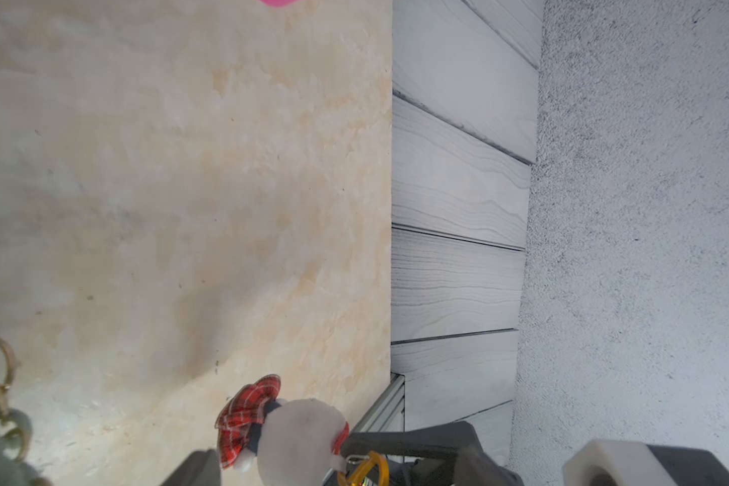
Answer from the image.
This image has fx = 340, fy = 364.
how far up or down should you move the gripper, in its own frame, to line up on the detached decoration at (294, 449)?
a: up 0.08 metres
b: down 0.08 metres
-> b
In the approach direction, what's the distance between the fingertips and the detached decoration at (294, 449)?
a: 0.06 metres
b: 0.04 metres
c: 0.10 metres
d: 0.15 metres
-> a
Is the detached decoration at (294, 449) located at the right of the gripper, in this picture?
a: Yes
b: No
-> b
